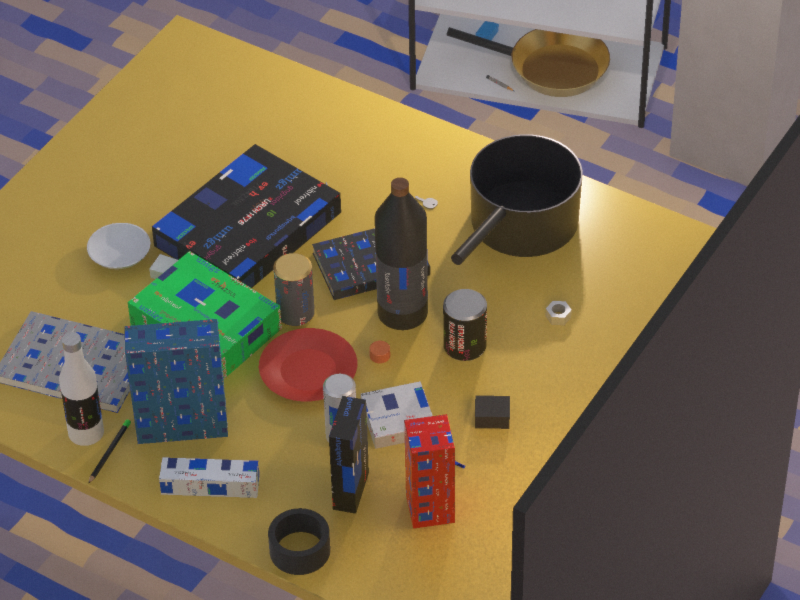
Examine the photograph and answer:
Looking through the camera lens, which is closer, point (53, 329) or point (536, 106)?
point (53, 329)

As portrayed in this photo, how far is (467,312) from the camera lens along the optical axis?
434.1 centimetres

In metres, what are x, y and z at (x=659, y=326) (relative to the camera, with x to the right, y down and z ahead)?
(0.388, 0.040, 3.842)

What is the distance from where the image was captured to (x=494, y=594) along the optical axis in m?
4.071

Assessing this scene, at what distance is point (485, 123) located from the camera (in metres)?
6.187

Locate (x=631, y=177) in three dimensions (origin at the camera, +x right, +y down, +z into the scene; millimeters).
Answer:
(544, -288, 6050)

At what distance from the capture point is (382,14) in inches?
254.72

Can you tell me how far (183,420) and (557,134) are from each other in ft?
6.944

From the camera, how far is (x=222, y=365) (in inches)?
171.90

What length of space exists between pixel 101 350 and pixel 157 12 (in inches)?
87.69

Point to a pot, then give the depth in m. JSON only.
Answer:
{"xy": [523, 197], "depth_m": 4.681}

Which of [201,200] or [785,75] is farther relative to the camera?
[785,75]

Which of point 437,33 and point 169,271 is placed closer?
point 169,271

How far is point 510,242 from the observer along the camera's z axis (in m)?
4.560

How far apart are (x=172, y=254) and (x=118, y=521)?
0.966 metres

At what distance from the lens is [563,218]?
4.542 m

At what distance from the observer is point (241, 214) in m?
4.595

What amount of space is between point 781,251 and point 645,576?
1.938 ft
